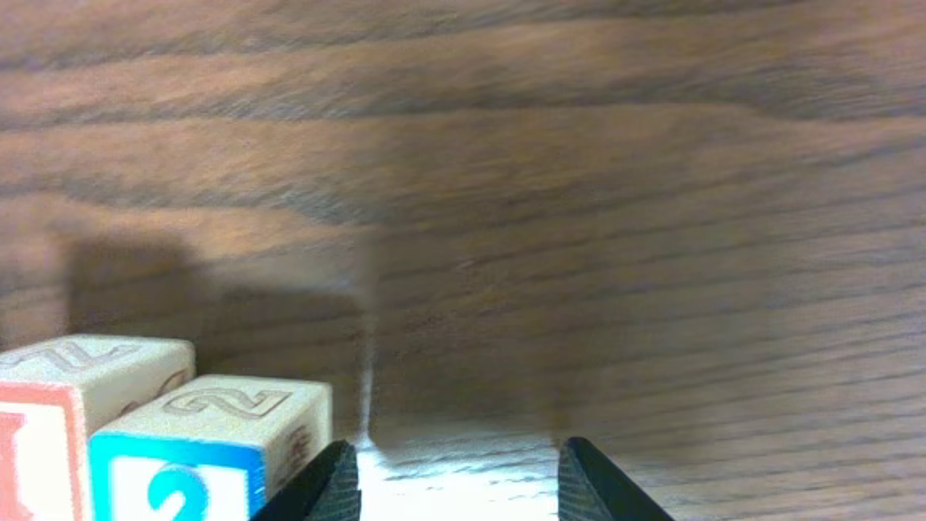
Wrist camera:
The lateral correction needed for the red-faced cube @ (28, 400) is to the left.
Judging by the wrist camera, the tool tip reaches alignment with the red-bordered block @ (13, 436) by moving up.
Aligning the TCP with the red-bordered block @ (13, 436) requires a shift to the left.
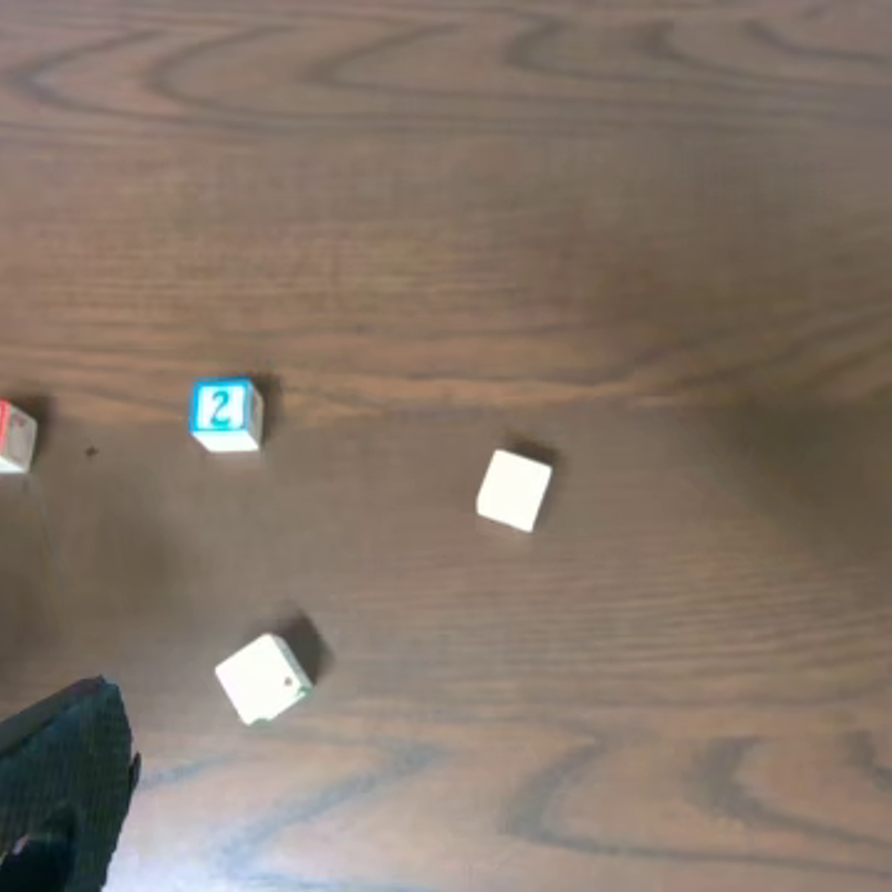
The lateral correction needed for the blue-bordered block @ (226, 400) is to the left.
